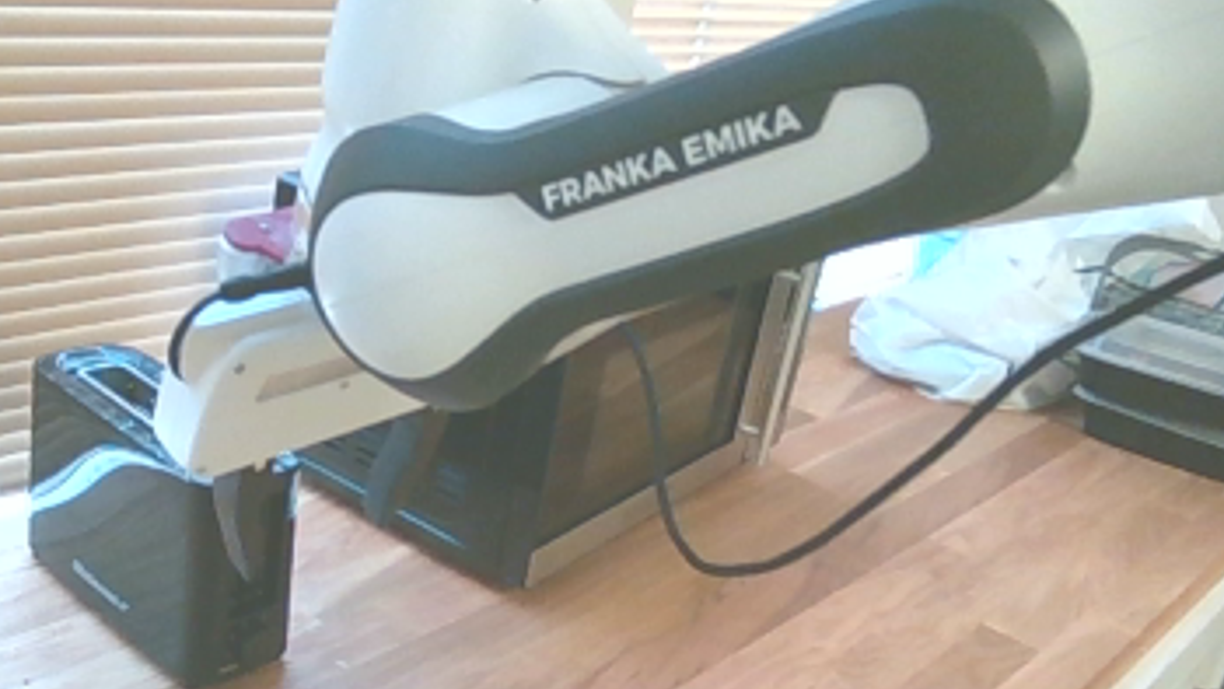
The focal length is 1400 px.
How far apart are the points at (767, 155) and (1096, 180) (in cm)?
8.5
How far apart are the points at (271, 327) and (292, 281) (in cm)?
2.1
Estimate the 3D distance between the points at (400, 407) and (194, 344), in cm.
12.9
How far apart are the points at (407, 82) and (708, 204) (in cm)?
17.7
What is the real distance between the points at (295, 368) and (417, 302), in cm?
18.1
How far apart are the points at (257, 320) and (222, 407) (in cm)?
4.0
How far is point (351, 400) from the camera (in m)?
0.652
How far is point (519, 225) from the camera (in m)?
0.425
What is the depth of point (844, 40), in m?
0.363
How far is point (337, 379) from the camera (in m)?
0.635
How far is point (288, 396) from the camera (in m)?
0.621
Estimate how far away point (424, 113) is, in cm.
53.3
